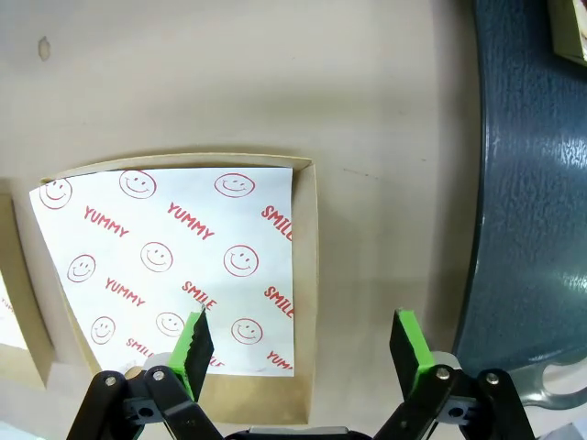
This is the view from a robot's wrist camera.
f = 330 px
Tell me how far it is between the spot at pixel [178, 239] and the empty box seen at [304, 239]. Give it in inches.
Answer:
2.6in
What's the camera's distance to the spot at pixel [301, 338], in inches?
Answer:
7.2in
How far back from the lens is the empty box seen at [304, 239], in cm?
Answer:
16.5cm
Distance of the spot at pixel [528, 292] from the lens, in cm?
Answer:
16.9cm
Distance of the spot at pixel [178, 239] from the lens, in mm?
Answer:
165mm
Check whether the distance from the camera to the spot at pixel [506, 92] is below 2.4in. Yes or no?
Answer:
no
